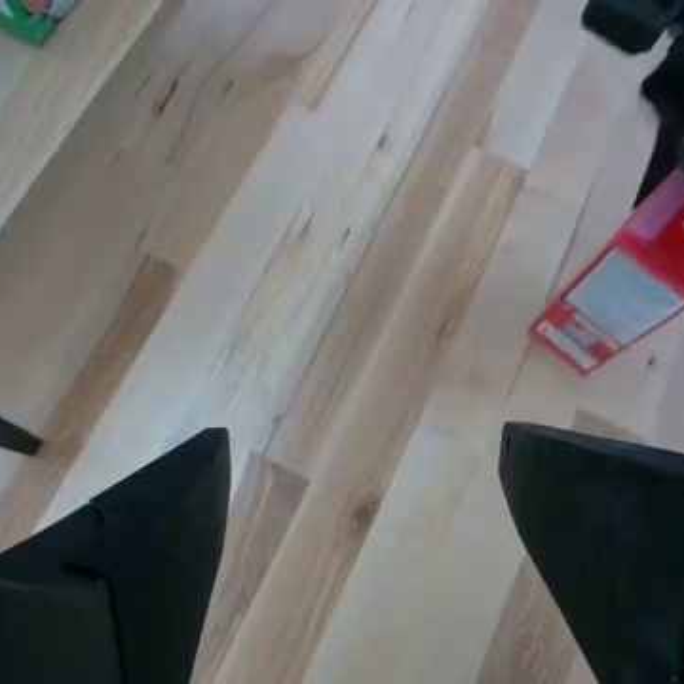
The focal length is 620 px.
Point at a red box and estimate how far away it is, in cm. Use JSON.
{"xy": [675, 246], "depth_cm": 26.4}
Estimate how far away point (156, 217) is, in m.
0.415
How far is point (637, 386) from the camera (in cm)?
39.5
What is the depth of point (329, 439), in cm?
37.9
